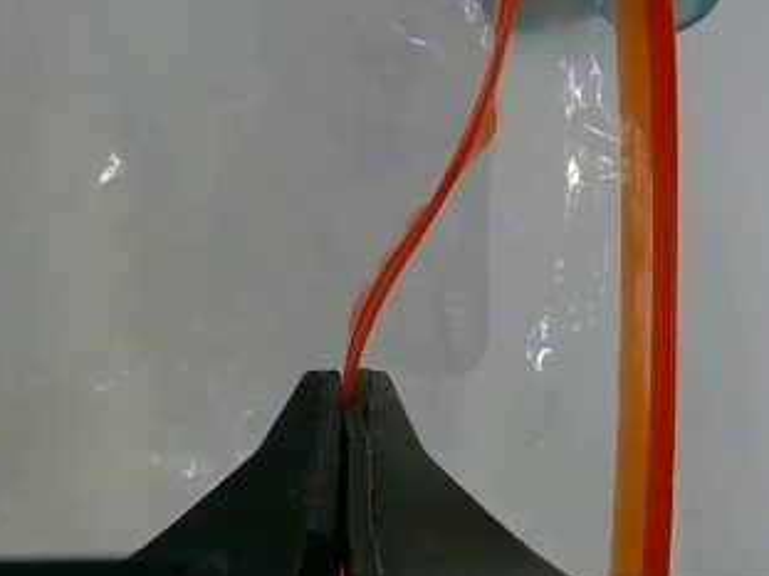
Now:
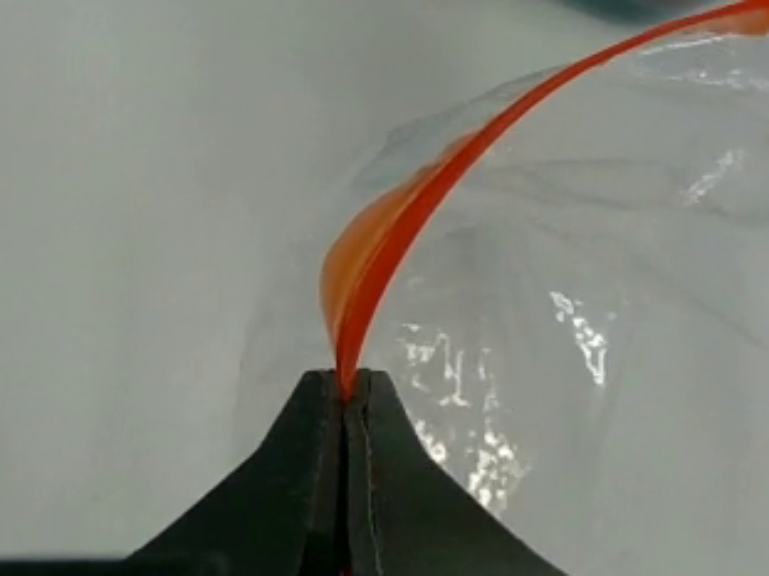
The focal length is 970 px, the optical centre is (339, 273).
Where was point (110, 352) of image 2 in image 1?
[29, 323]
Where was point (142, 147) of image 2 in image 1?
[65, 125]
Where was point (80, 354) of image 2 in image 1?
[1, 325]
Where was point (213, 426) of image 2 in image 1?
[124, 395]
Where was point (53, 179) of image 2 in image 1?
out of view
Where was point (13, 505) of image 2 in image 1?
out of view
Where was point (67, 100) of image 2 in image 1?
out of view
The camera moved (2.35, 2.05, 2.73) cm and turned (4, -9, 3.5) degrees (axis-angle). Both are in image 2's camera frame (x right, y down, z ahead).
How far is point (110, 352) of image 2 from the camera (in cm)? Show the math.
In image 1: (29, 323)
Lens distortion: small
With the camera's turn undone = (29, 323) rotated by (-4, 9, -3.5) degrees = (194, 402)
Shift in x = 194 - 110 = 84 px
Pixels from centre = 194 - 339 = -145 px
Depth = (focal length * move right - pixels from centre * move ahead) / shift = (970 * 2.35 - (-145) * 2.73) / 84 = (2279.5 - (-395.85)) / 84 = 2675.35 / 84 = 31.8 cm
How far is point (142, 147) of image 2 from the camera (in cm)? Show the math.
In image 1: (65, 125)
Lens distortion: small
With the camera's turn undone = (65, 125) rotated by (-4, 9, -3.5) degrees = (219, 209)
Shift in x = 219 - 142 = 77 px
Pixels from centre = 219 - 339 = -120 px
Depth = (focal length * move right - pixels from centre * move ahead) / shift = (970 * 2.35 - (-120) * 2.73) / 77 = (2279.5 - (-327.6)) / 77 = 2607.1 / 77 = 33.9 cm
